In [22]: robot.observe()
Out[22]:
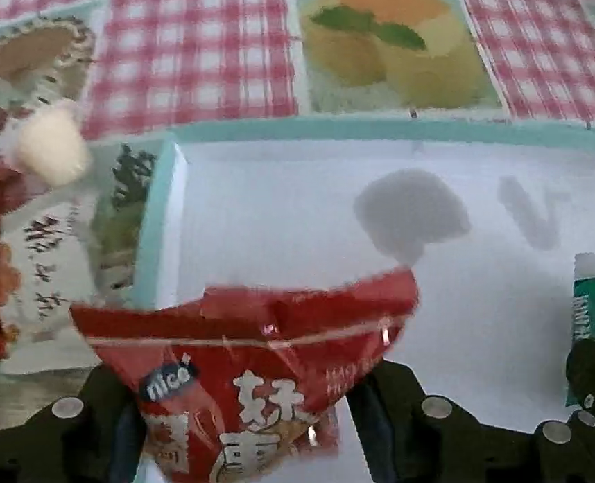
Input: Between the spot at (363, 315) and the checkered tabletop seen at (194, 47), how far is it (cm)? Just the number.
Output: 21
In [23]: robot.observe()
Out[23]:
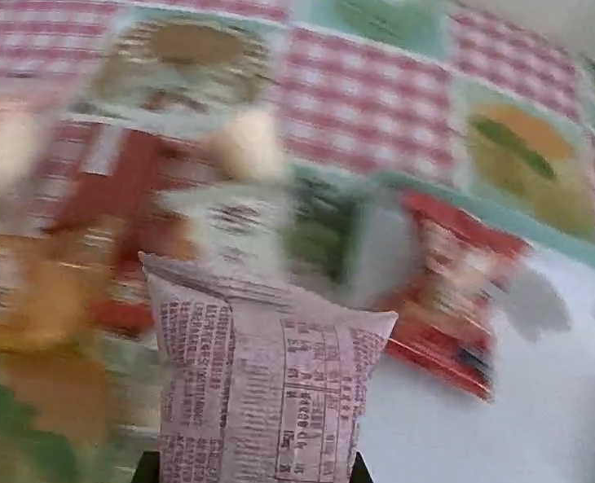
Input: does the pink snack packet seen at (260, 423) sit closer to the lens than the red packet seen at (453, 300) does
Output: yes
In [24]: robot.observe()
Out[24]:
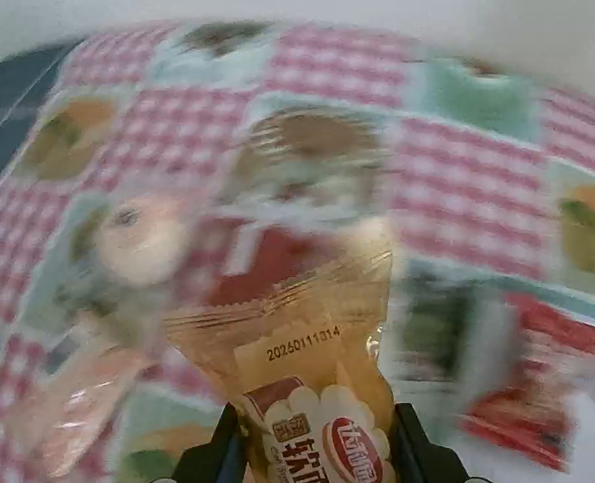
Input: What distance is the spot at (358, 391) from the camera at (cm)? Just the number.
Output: 10
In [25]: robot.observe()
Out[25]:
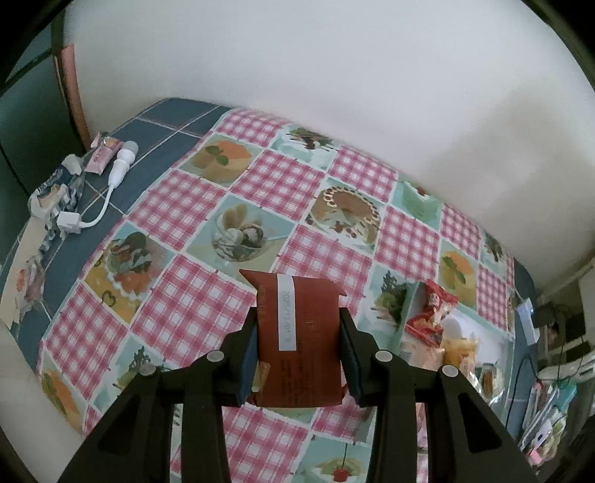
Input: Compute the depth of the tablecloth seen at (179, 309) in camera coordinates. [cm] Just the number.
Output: 24
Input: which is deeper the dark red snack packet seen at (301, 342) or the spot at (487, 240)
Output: spot at (487, 240)
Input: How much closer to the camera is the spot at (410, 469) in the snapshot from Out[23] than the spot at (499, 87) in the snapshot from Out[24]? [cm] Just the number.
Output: 10
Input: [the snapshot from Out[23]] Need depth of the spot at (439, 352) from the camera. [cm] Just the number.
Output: 22
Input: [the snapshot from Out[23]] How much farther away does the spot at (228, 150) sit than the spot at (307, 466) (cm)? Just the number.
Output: 16
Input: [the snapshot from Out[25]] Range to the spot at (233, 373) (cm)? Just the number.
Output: 7
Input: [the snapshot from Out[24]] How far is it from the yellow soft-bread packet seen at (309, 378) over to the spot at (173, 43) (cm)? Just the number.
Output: 38
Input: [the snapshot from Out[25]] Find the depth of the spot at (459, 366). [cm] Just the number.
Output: 22
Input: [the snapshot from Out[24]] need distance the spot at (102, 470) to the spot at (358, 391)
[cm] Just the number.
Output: 19
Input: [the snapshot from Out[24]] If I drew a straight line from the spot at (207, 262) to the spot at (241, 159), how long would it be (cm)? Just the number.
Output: 9
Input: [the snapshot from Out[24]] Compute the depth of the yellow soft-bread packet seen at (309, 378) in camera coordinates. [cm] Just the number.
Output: 10
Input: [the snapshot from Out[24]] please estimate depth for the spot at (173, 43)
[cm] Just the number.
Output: 36
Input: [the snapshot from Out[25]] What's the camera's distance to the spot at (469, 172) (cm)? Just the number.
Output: 36
